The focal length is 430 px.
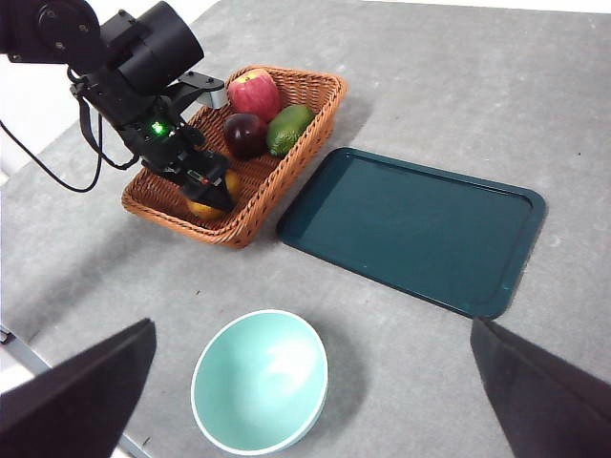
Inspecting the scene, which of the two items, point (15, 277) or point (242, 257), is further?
point (15, 277)

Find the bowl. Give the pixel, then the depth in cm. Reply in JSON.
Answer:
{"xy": [260, 381], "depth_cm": 41.0}

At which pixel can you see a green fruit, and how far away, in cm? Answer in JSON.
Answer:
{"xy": [288, 127], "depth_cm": 54.3}

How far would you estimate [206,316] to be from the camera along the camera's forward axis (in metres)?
0.475

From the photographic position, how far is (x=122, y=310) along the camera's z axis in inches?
19.97

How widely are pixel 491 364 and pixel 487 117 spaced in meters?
0.505

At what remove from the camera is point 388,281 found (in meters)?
0.435

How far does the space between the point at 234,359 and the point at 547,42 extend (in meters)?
0.593

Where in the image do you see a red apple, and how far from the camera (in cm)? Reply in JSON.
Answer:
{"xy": [253, 93], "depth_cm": 58.2}

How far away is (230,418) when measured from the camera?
375 millimetres

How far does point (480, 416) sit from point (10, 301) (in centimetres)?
57.2

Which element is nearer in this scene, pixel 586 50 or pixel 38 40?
pixel 38 40

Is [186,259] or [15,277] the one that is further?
[15,277]

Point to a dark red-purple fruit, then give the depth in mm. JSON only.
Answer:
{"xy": [245, 134], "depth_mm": 553}

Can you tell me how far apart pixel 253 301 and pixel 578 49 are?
545mm

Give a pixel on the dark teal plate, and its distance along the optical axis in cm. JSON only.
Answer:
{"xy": [410, 230], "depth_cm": 47.1}

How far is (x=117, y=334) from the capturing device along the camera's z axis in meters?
0.111

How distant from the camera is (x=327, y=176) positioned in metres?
0.550

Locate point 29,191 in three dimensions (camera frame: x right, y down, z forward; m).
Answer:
(-0.460, -0.059, 0.700)

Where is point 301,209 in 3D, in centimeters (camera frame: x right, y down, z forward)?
(-1.5, -2.3, 52.8)

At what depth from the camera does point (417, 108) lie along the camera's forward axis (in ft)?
1.945

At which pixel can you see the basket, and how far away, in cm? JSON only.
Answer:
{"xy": [287, 172], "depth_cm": 50.7}

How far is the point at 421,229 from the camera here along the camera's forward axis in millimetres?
468
